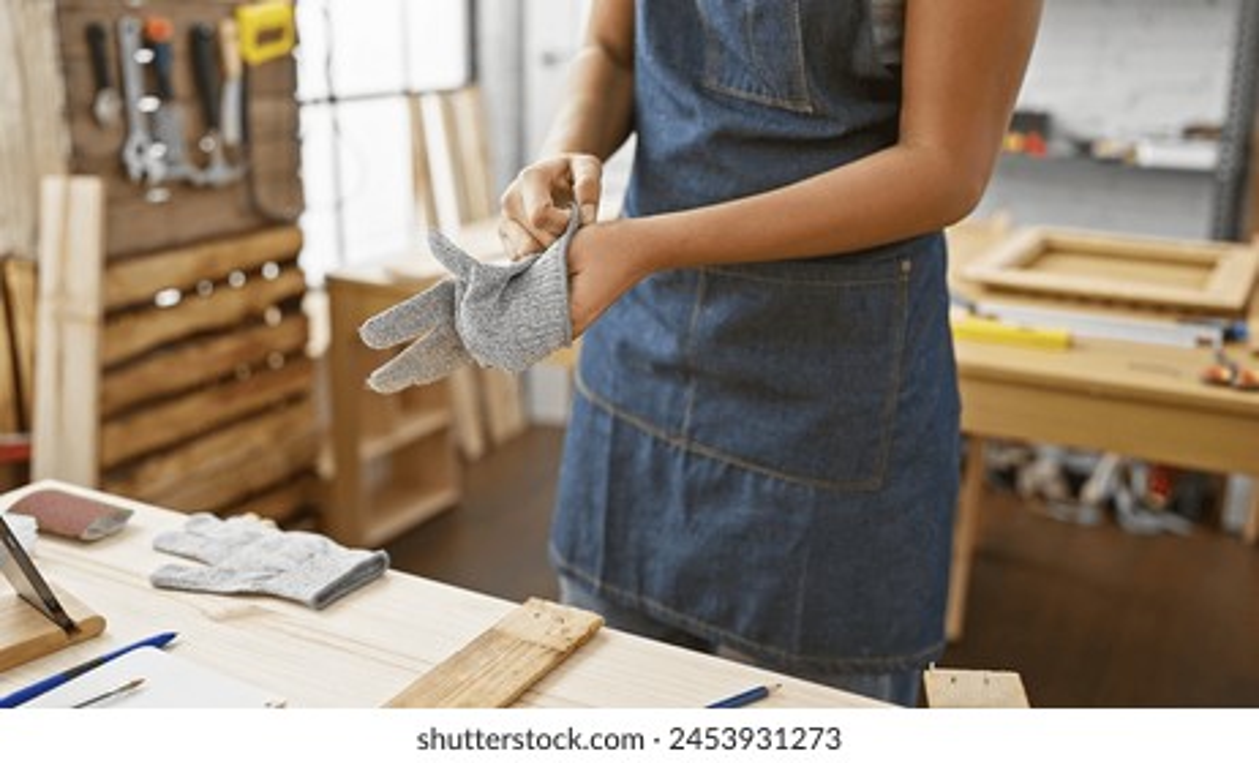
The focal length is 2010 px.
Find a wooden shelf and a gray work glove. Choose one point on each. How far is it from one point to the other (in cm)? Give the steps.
Wooden shelf: at (382, 426), depth ≈ 390.5 cm
Gray work glove: at (262, 562), depth ≈ 198.6 cm
Offset in the image plane ≈ 14.9 cm
Depth offset = 390.5 - 198.6 = 191.9 cm
Distance = sqrt(offset in the image plane^2 + depth offset^2) = sqrt(14.9^2 + 191.9^2) = 192.5 cm
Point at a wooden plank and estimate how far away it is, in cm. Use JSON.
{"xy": [69, 331], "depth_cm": 298.9}
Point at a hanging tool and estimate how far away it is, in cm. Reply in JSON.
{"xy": [167, 102], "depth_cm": 318.7}
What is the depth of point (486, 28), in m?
4.605
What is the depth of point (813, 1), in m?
2.020
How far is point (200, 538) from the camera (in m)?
2.029
